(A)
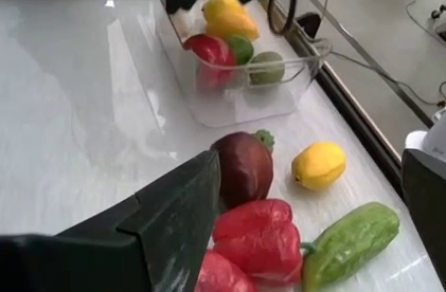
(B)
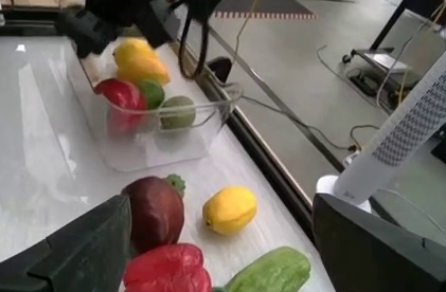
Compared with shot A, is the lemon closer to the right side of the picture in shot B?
no
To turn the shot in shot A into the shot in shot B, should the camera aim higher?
yes
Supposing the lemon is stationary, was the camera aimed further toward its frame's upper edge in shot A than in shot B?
no
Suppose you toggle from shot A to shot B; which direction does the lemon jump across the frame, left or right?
left
